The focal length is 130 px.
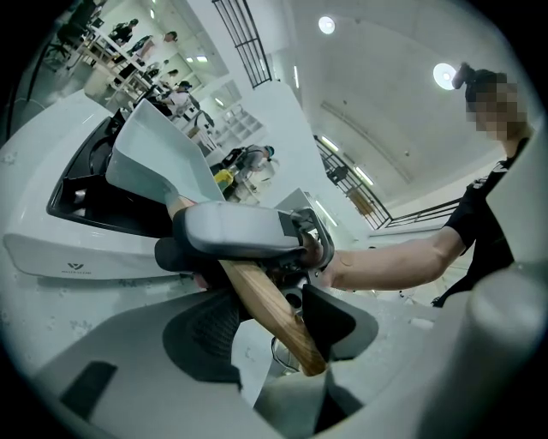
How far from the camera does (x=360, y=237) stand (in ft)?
12.646

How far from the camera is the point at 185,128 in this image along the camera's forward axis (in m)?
2.583

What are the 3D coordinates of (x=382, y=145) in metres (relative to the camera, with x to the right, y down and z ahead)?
(4.543, -3.152, 4.004)

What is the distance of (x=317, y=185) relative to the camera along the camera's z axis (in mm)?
2520

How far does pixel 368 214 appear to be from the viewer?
3733mm

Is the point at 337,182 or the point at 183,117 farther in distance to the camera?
the point at 337,182

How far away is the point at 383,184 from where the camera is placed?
511.5 centimetres

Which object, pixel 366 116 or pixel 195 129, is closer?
pixel 195 129

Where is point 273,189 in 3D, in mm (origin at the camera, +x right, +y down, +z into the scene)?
(2, -636, 2623)

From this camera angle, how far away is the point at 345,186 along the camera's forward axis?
161.94 inches

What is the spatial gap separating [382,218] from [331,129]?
5190mm

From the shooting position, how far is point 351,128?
4.700 meters

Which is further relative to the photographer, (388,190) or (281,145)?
(388,190)

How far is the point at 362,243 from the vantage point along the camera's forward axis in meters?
3.610

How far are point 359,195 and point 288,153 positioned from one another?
2827 mm

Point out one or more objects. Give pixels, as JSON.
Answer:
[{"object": "wooden handle", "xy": [265, 308]}]

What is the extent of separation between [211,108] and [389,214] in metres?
9.401

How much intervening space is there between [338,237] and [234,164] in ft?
14.365
